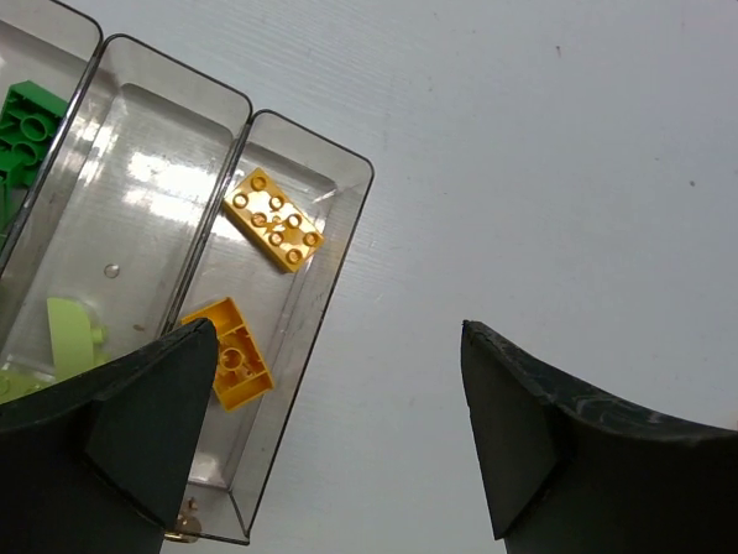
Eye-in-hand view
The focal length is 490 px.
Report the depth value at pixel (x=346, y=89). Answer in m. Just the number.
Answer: 0.349
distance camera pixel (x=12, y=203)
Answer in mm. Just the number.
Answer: 250
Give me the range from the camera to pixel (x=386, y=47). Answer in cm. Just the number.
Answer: 36.3
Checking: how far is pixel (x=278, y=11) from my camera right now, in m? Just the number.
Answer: 0.329
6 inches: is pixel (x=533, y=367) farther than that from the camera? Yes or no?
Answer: no
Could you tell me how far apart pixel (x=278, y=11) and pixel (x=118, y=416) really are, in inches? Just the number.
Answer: 12.6
